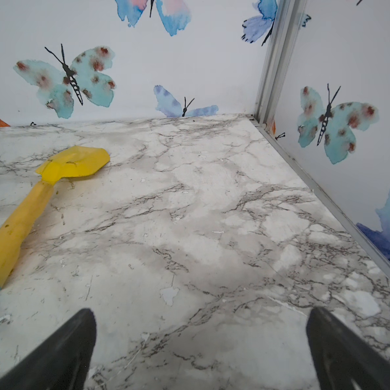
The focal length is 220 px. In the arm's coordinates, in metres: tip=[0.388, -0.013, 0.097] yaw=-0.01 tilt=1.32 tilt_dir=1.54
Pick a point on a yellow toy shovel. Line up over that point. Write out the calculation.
Yellow toy shovel: pixel (31, 211)
Spot straight below the gripper: (187, 378)
Offset right in the picture ~ -0.153 m
Offset up in the picture ~ 0.110 m
Picture right, in the arm's axes = (cos(yaw), sin(yaw)) = (cos(-0.01), sin(-0.01)) = (1.000, -0.010)
Picture up, in the arm's axes = (-sin(yaw), cos(yaw)) = (0.010, 1.000)
Move = offset right * picture right + offset up * picture up = -0.153 * (1.000, -0.010) + 0.110 * (0.010, 1.000) = (-0.152, 0.112) m
Goal = tip + move = (0.388, -0.013) + (-0.152, 0.112) = (0.236, 0.099) m
Distance to move = sqrt((-0.152)**2 + 0.112**2) = 0.189 m
Already lined up (within 0.02 m)? 0.189 >= 0.02, so no
